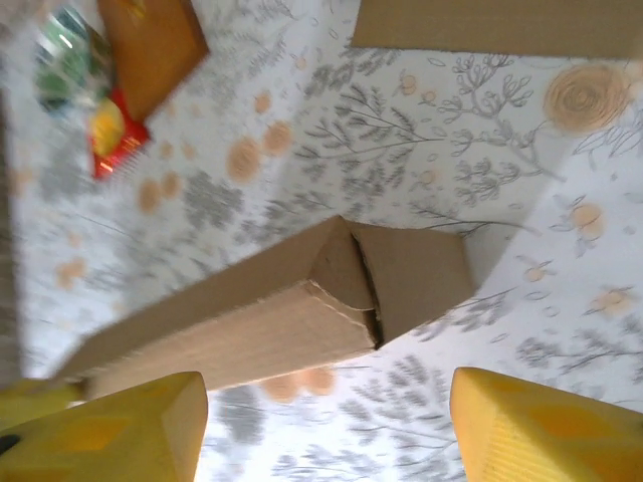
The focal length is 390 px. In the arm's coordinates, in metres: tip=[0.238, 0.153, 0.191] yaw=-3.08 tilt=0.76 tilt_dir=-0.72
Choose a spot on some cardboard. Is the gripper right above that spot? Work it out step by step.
Cardboard: pixel (345, 286)
Spot straight below the gripper: (489, 311)
Gap right in the picture ≈ -0.013 m
Gap up in the picture ≈ 0.023 m
Picture right, in the arm's axes = (cos(yaw), sin(yaw)) = (cos(-3.08), sin(-3.08)) = (-0.998, -0.062)
Picture up, in the arm's axes = (-sin(yaw), cos(yaw)) = (0.062, -0.998)
Move = gap right · picture right + gap up · picture up = -0.013 · (-0.998, -0.062) + 0.023 · (0.062, -0.998) = (0.014, -0.022) m
Goal = tip + move = (0.238, 0.153) + (0.014, -0.022) = (0.252, 0.131) m
Length of the move = √(0.014² + (-0.022)²) = 0.026 m
Lined up (within 0.02 m)? 0.026 ≥ 0.02, so no
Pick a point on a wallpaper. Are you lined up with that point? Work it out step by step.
Wallpaper: pixel (295, 130)
Spot straight below the gripper: (489, 311)
Gap right in the picture ≈ -0.144 m
Gap up in the picture ≈ 0.143 m
Picture right, in the arm's axes = (cos(yaw), sin(yaw)) = (cos(-3.08), sin(-3.08)) = (-0.998, -0.062)
Picture up, in the arm's axes = (-sin(yaw), cos(yaw)) = (0.062, -0.998)
Move = gap right · picture right + gap up · picture up = -0.144 · (-0.998, -0.062) + 0.143 · (0.062, -0.998) = (0.153, -0.134) m
Goal = tip + move = (0.238, 0.153) + (0.153, -0.134) = (0.391, 0.019) m
Length of the move = √(0.153² + (-0.134)²) = 0.203 m
Lined up (within 0.02 m)? 0.203 ≥ 0.02, so no
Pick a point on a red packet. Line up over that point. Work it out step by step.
Red packet: pixel (117, 138)
Spot straight below the gripper: (489, 311)
Gap right in the picture ≈ -0.385 m
Gap up in the picture ≈ 0.180 m
Picture right, in the arm's axes = (cos(yaw), sin(yaw)) = (cos(-3.08), sin(-3.08)) = (-0.998, -0.062)
Picture up, in the arm's axes = (-sin(yaw), cos(yaw)) = (0.062, -0.998)
Move = gap right · picture right + gap up · picture up = -0.385 · (-0.998, -0.062) + 0.180 · (0.062, -0.998) = (0.395, -0.156) m
Goal = tip + move = (0.238, 0.153) + (0.395, -0.156) = (0.633, -0.003) m
Length of the move = √(0.395² + (-0.156)²) = 0.425 m
Lined up before moving (within 0.02 m)? 0.425 ≥ 0.02, so no
